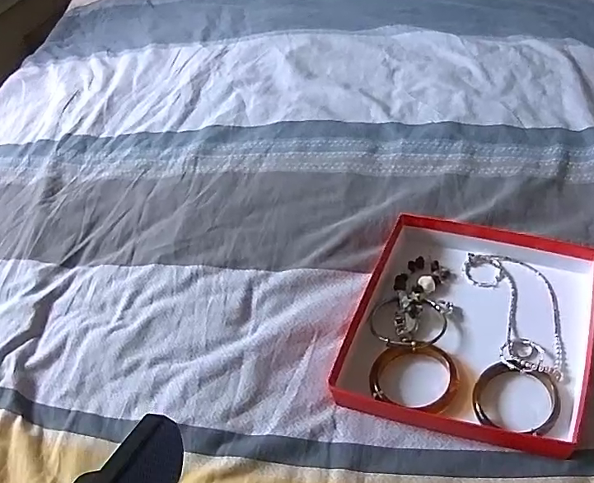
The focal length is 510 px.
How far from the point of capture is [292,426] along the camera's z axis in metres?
0.40

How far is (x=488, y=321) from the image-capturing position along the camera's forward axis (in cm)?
43.8

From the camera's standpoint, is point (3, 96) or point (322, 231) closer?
point (322, 231)

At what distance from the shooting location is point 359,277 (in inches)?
19.72

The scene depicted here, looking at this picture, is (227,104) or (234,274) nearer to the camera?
(234,274)

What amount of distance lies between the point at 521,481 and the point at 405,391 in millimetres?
124

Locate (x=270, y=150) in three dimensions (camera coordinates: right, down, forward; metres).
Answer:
(-0.037, -0.120, 0.668)

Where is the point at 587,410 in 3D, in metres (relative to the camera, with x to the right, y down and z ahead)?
(0.236, 0.140, 0.353)

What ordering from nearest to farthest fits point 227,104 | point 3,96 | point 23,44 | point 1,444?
point 1,444
point 227,104
point 3,96
point 23,44

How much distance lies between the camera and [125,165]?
705 millimetres

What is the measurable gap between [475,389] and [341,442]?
0.394 ft

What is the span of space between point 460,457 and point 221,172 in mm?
450

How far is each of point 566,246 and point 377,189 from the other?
0.23m

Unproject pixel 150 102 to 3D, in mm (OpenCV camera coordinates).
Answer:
(-257, -235, 824)

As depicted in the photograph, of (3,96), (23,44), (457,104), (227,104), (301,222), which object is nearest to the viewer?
(301,222)

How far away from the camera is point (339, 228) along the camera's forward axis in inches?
21.56

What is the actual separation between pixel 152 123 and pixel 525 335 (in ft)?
2.06

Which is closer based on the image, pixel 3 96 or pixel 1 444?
pixel 1 444

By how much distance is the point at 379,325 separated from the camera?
0.46 metres

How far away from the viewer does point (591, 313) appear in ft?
1.27

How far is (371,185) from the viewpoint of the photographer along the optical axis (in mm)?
591

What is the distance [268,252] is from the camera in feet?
1.77
